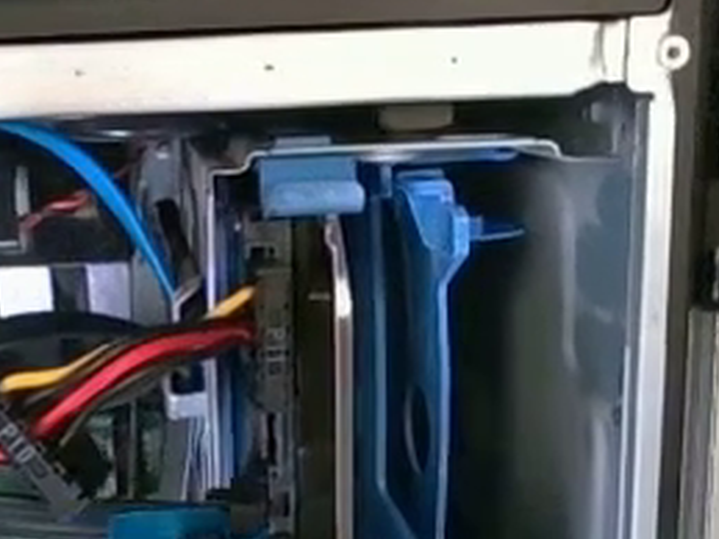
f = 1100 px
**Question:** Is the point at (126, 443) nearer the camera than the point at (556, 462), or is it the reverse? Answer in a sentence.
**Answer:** The point at (556, 462) is nearer.

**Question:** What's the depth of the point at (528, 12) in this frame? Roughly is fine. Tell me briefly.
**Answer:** Around 17 cm.

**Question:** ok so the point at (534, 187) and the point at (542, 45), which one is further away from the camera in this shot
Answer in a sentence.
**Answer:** It's the point at (534, 187).

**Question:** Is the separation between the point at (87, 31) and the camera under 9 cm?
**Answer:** No.

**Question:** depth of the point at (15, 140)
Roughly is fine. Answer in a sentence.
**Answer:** Its depth is about 22 cm.

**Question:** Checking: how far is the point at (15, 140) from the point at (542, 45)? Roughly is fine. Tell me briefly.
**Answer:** About 11 cm, straight-line.

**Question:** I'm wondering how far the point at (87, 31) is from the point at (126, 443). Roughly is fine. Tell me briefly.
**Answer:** Just about 14 cm.

